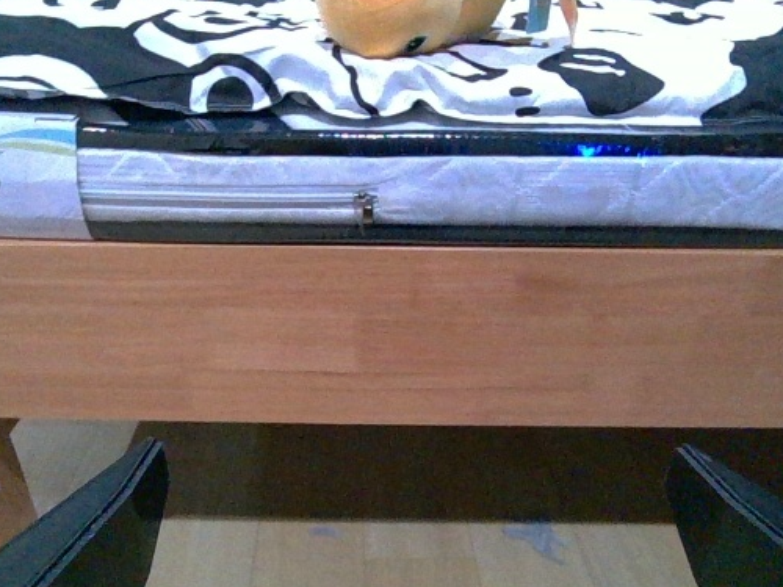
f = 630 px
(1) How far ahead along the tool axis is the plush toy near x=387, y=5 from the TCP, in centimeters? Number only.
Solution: 38.5
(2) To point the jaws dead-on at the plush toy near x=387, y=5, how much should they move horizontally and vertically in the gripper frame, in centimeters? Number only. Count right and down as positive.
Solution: (1.1, -5.3)
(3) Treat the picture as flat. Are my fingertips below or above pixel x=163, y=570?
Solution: above
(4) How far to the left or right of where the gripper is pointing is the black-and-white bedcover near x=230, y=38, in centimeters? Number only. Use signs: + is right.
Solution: -10.0
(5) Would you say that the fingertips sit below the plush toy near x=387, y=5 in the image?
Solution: yes
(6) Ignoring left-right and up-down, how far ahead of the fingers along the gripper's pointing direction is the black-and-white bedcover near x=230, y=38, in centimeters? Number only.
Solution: 42.1
